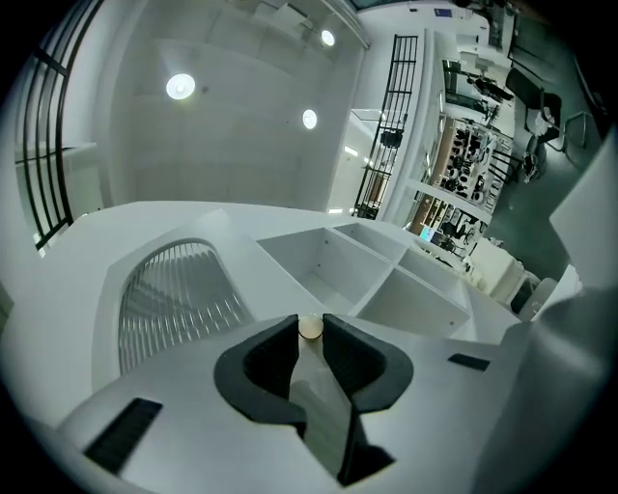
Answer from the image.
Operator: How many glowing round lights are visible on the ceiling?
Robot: Three lights
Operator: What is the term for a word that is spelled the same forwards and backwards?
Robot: Such a word is called a palindrome.
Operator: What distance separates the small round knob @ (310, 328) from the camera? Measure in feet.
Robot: 0.3 ft
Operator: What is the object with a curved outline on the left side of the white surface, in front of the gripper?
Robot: It is a ribbed, translucent panel set within a white frame.
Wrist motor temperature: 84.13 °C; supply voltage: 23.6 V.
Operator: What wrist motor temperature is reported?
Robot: 84.13 °C
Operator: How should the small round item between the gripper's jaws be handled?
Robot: Grip it gently and keep it centred.
